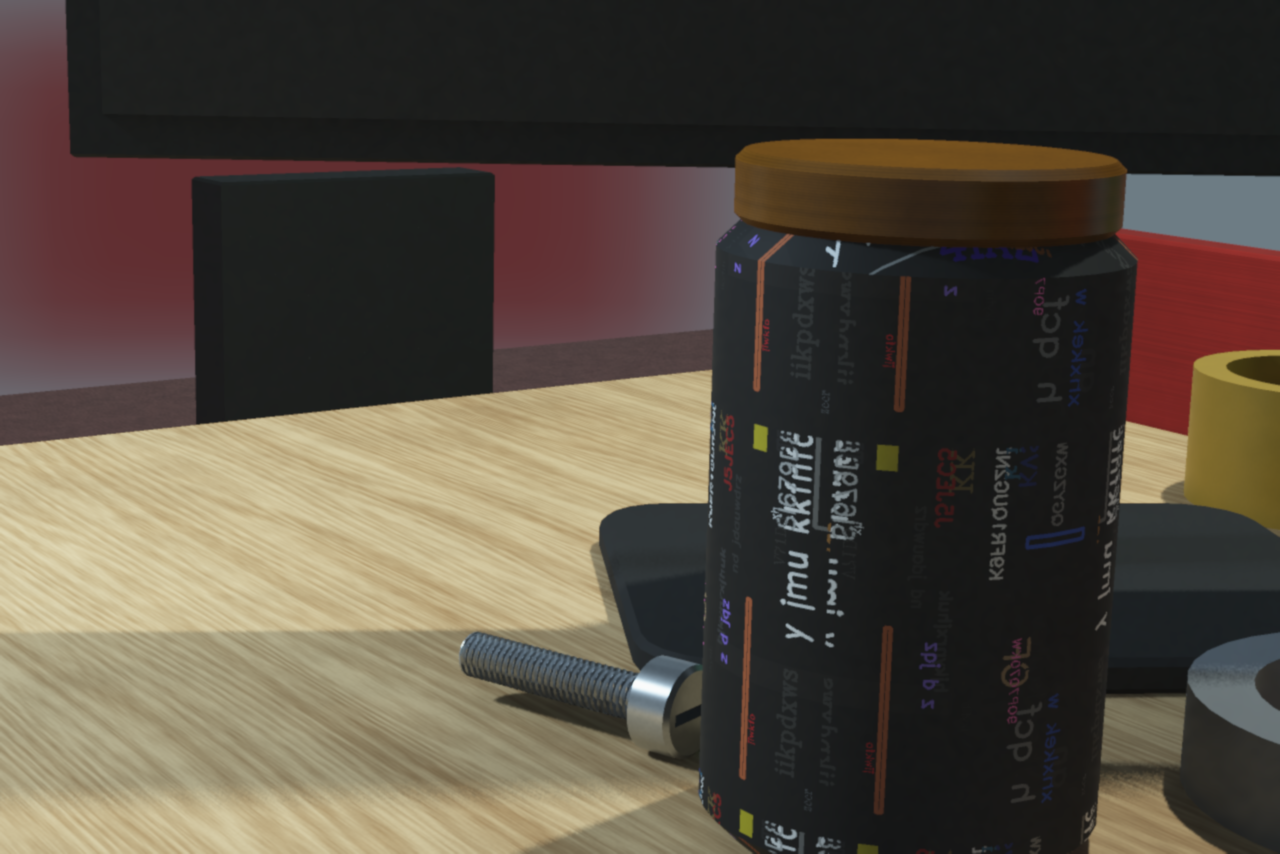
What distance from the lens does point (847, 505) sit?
0.409 m

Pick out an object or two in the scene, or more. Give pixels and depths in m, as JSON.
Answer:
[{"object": "jar", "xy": [914, 496], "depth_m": 0.405}]

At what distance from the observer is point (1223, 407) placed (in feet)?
2.424

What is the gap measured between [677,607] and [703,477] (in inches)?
7.90

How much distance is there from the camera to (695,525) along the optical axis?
26.55 inches

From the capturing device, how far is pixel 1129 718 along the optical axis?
535 mm

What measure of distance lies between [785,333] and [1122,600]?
0.231 metres

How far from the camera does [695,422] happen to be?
0.881 m

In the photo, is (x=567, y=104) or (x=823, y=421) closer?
(x=823, y=421)

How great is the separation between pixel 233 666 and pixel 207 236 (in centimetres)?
228.1

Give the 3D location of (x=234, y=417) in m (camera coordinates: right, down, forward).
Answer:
(-0.537, -0.013, 2.790)

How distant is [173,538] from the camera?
2.235 ft

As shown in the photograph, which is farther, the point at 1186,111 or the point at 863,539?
the point at 1186,111

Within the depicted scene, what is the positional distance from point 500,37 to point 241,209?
2221 mm

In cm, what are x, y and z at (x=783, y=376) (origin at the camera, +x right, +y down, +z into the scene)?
(2.8, -1.0, 41.3)

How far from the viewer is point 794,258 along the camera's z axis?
409mm

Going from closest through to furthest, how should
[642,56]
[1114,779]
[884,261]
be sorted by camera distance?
[884,261]
[1114,779]
[642,56]

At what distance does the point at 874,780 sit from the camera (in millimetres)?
418
